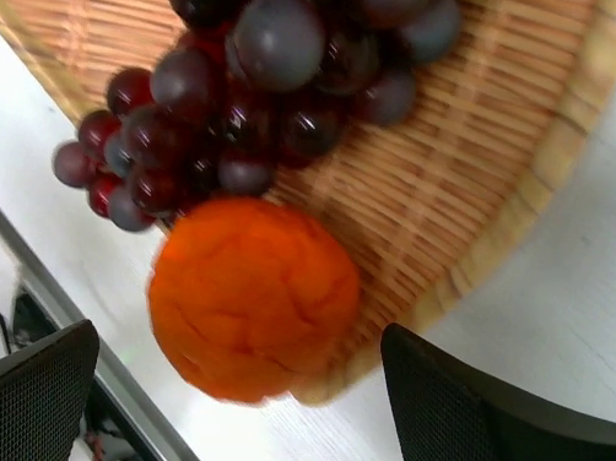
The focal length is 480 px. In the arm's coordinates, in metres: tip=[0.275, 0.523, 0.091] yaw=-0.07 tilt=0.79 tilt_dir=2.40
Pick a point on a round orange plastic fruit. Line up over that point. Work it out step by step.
Round orange plastic fruit: pixel (253, 297)
Spot straight below the gripper: (238, 326)
Offset right in the picture ≈ 0.011 m
Offset up in the picture ≈ 0.017 m
Picture right, in the arm's axes = (cos(yaw), sin(yaw)) = (cos(-0.07), sin(-0.07)) = (0.998, -0.070)
Picture up, in the arm's axes = (-sin(yaw), cos(yaw)) = (0.070, 0.998)
Move = offset right × picture right + offset up × picture up = 0.011 × (0.998, -0.070) + 0.017 × (0.070, 0.998) = (0.012, 0.016) m
Goal = tip + move = (0.275, 0.523) + (0.012, 0.016) = (0.287, 0.539) m
Distance to move = √(0.012² + 0.016²) = 0.02000 m
Lined up before the move (within 0.02 m)? 0.02000 ≥ 0.02, so no
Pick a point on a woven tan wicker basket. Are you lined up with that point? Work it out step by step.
Woven tan wicker basket: pixel (504, 119)
Spot straight below the gripper: (238, 326)
Offset right in the picture ≈ 0.053 m
Offset up in the picture ≈ 0.062 m
Picture right, in the arm's axes = (cos(yaw), sin(yaw)) = (cos(-0.07), sin(-0.07)) = (0.998, -0.070)
Picture up, in the arm's axes = (-sin(yaw), cos(yaw)) = (0.070, 0.998)
Move = offset right × picture right + offset up × picture up = 0.053 × (0.998, -0.070) + 0.062 × (0.070, 0.998) = (0.057, 0.058) m
Goal = tip + move = (0.275, 0.523) + (0.057, 0.058) = (0.332, 0.581) m
Distance to move = √(0.057² + 0.058²) = 0.081 m
Lined up (within 0.02 m)? 0.081 ≥ 0.02, so no
